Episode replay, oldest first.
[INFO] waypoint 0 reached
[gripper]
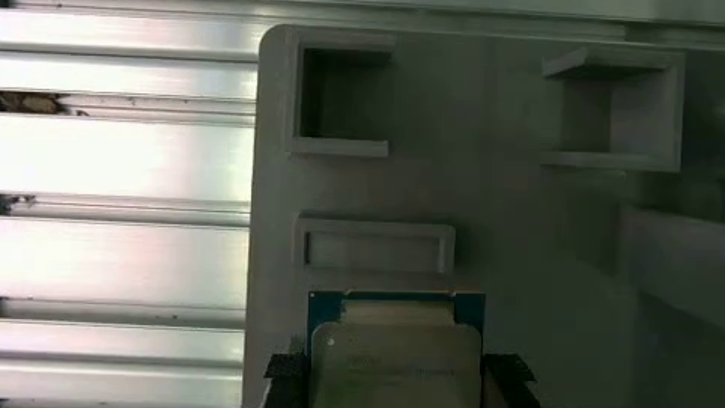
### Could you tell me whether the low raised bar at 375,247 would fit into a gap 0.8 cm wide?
No.

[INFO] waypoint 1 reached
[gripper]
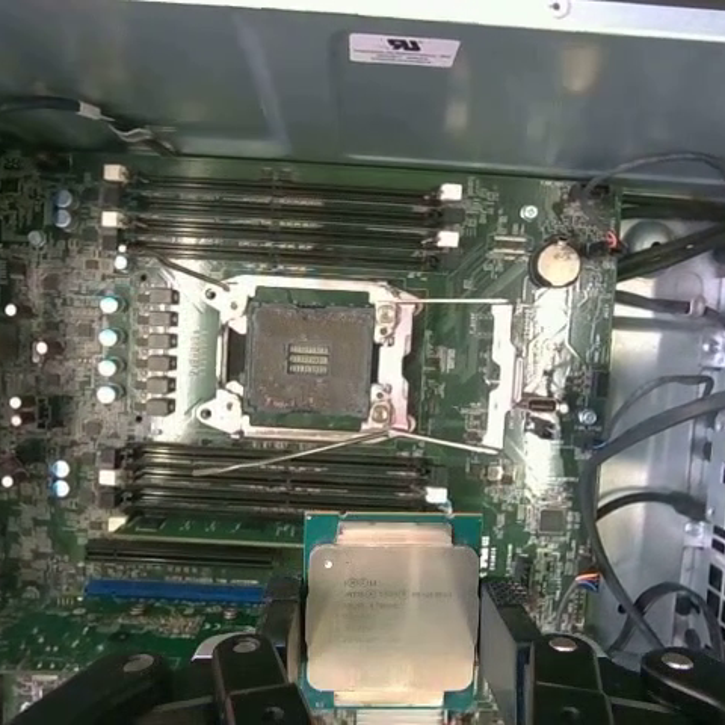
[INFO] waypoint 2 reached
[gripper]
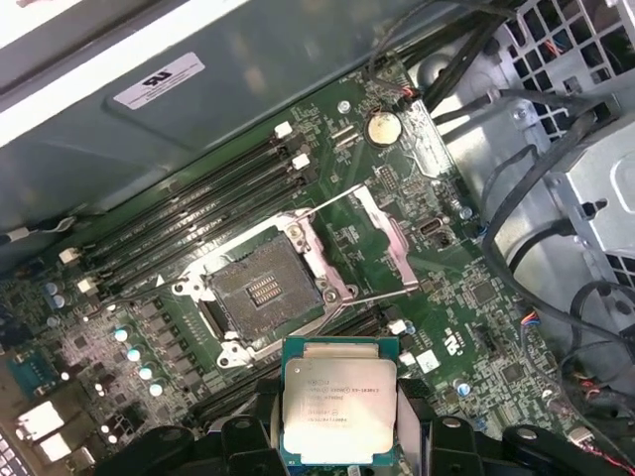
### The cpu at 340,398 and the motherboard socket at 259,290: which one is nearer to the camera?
cpu

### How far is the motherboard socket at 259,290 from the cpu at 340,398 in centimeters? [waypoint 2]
12.0

